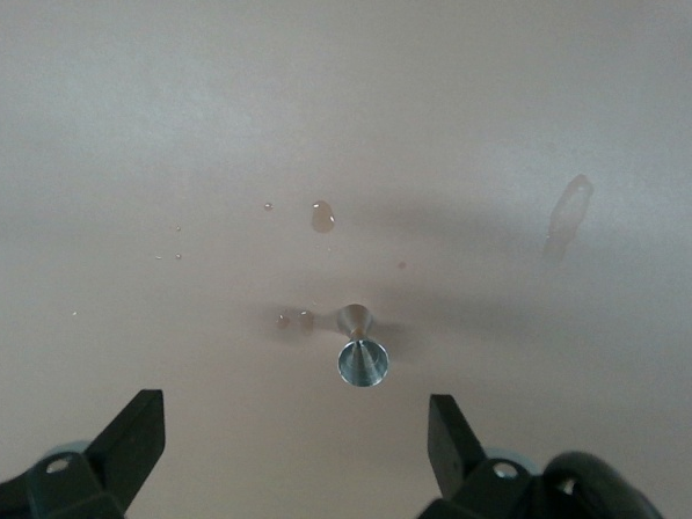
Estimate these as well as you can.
Input: Sideways move to line up with the steel jigger at (x=361, y=350), please.
Output: It's 4.5 cm to the right.
Input: What depth would a depth sensor at the camera report for the steel jigger at (x=361, y=350)?
Output: 43.6 cm from the camera.
